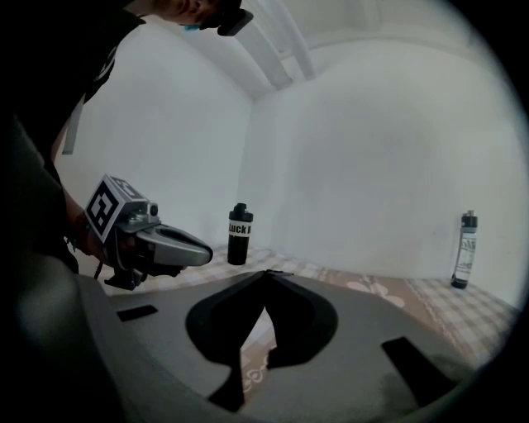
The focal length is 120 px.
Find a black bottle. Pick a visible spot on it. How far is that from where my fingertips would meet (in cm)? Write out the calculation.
Where the fingertips would meet: pixel (257, 267), depth ~ 10.7 cm
Black bottle: pixel (240, 235), depth ~ 41.1 cm
Ahead = object depth - fingertip depth = 41.1 - 10.7 = 30.4 cm
Right of the fingertips ~ -7.4 cm
Down from the fingertips ~ 3.9 cm
Total distance = sqrt(ahead**2 + right**2 + down**2) = sqrt(30.4**2 + (-7.4)**2 + 3.9**2) = 31.5 cm
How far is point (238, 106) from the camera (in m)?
0.717
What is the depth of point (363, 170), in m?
0.417
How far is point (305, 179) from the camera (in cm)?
55.0
